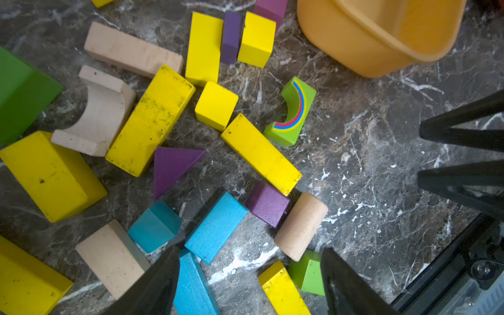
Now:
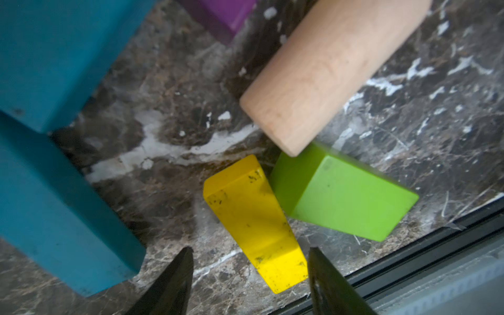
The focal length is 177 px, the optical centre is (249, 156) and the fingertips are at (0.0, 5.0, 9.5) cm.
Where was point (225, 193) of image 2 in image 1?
[271, 282]
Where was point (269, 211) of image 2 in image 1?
[291, 289]
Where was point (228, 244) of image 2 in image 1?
out of view
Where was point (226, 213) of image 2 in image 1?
[271, 293]
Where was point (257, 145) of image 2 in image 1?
[280, 255]
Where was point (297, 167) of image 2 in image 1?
[299, 265]
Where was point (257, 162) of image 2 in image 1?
[282, 264]
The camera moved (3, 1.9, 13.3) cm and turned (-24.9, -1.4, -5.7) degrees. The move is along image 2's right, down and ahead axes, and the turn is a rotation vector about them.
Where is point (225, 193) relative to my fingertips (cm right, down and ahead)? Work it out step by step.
In image 1: (271, 282)
Lens distortion: small
Corrected for the turn = (271, 282) rotated by (24.9, 1.4, 5.7) degrees = (264, 191)
Parallax in x = 264 − 225 = 39 px
Pixels from centre = 264 − 249 = 15 px
Depth = (focal length × move right − pixels from centre × move ahead) ÷ parallax = (177 × 3 − 15 × 13.3) ÷ 39 = (531 − 199.5) ÷ 39 = 331.5 ÷ 39 = 8.5 cm
Right of the camera ≈ -1.2 cm
Down from the camera ≈ 1.6 cm
Offset = (right, down, depth) − fingertips = (-1.2, 1.6, 8.5) − (0.0, 5.0, 9.5) = (-1.2, -3.4, -1.0) cm
If I closed now, would that point be between the fingertips? no
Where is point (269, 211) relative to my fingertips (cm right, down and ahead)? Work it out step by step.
In image 1: (291, 289)
Lens distortion: small, but non-square pixels can throw off triangulation
Estimated depth ≈ 9.0 cm
Right of the camera ≈ 1.0 cm
Down from the camera ≈ 2.6 cm
Offset = (right, down, depth) − fingertips = (1.0, 2.6, 9.0) − (0.0, 5.0, 9.5) = (1.0, -2.4, -0.5) cm
If I closed now, would that point be between the fingertips? no
